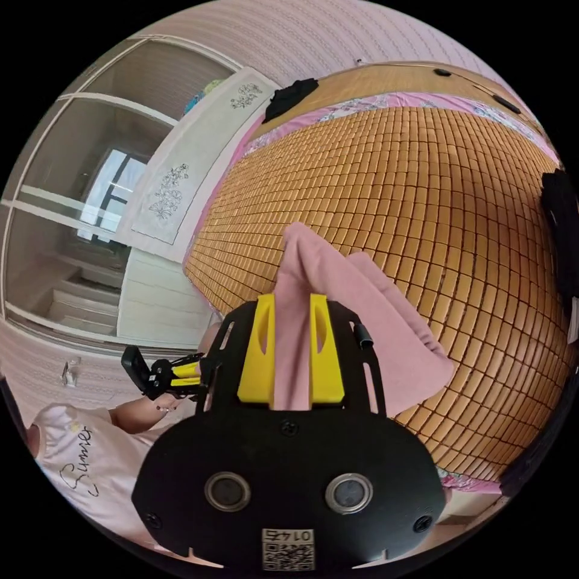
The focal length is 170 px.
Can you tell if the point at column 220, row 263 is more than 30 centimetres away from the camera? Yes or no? Yes.
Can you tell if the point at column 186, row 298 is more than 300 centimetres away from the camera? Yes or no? No.
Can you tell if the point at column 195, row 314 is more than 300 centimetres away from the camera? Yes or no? No.
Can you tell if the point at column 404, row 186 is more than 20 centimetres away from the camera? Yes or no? Yes.
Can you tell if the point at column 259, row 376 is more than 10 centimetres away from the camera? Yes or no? No.
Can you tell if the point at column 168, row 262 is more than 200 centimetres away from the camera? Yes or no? No.
